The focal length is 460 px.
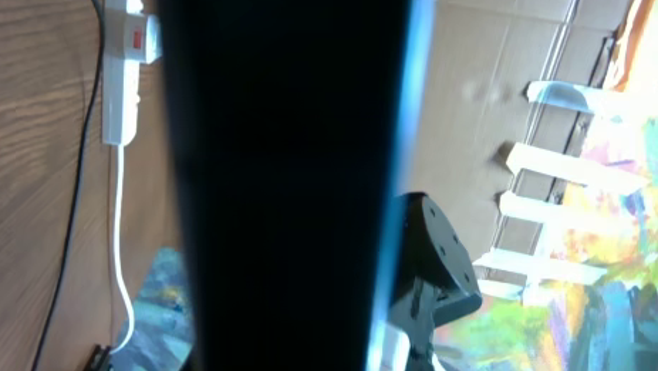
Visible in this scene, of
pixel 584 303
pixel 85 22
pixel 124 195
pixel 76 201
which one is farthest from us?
pixel 584 303

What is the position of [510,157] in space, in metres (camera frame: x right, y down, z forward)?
(0.394, -0.063, 1.042)

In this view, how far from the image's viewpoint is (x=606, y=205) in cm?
112.8

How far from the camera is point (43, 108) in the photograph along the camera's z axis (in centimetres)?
35.4

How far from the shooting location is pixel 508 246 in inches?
45.00

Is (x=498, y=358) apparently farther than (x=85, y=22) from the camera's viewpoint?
Yes

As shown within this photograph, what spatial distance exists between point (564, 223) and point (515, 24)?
1.603 ft

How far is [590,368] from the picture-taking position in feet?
4.326

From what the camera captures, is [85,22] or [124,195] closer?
[85,22]

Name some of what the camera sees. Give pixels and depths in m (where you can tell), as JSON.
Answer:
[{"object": "socket", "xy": [125, 46], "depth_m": 0.462}, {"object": "phone", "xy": [289, 167]}]

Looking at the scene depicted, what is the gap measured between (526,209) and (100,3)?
0.983 meters

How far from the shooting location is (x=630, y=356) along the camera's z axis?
51.53 inches

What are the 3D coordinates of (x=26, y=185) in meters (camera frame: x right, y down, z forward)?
(-0.240, 0.000, 0.346)

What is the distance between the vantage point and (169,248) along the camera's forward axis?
1.047 m

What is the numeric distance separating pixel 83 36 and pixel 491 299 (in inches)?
43.29

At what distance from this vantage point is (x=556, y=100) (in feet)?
3.299

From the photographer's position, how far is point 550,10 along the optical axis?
0.934m

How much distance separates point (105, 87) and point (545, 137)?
2.953 feet
